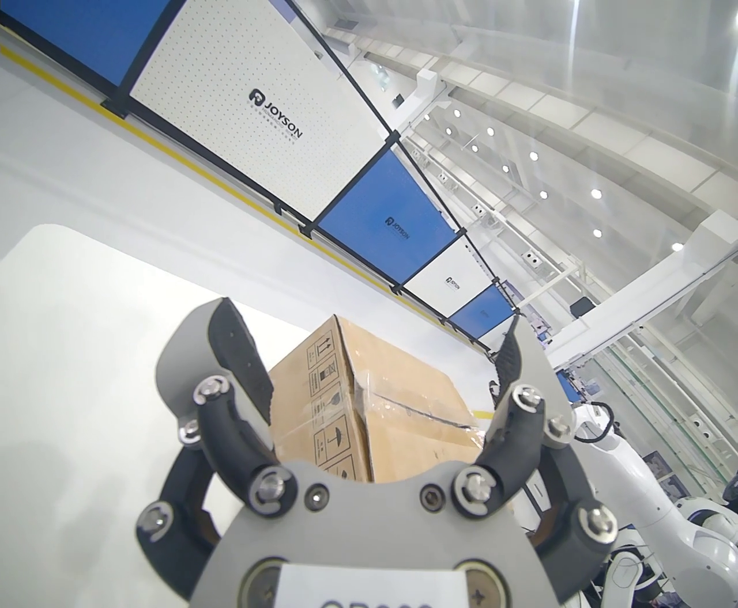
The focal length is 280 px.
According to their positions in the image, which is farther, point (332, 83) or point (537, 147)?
point (537, 147)

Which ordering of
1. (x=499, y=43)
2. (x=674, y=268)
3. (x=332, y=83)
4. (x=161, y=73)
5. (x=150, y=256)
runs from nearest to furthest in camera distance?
(x=150, y=256) → (x=161, y=73) → (x=332, y=83) → (x=674, y=268) → (x=499, y=43)

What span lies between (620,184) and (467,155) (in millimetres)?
4117

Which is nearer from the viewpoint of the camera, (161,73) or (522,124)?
(161,73)

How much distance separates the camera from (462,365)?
3.77 m

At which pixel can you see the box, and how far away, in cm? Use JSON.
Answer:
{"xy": [369, 403], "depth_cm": 27.9}

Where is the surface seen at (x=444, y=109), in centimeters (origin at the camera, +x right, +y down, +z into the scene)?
(207.8, -594.9, 812.4)

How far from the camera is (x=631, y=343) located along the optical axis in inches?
284.01

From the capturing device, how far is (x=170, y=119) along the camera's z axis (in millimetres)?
1629

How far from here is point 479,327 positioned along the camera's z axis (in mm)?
4950

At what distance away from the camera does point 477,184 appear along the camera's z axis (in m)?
8.22

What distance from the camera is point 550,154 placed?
7.36 metres

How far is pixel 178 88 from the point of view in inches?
60.64

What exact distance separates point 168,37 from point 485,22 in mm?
8321

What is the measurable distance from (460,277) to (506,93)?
6.84 m

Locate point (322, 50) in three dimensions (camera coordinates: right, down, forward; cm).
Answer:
(-34.1, -161.3, 165.8)

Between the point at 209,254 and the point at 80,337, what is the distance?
1294 millimetres

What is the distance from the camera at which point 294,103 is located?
1.80 metres
